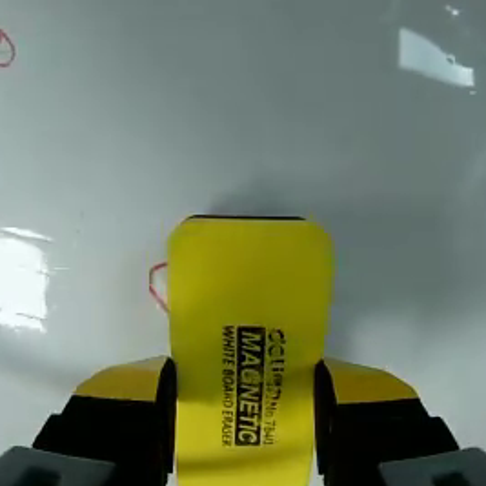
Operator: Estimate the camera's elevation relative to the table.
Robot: approx. 15.1 centimetres
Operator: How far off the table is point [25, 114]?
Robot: approx. 0.0 centimetres
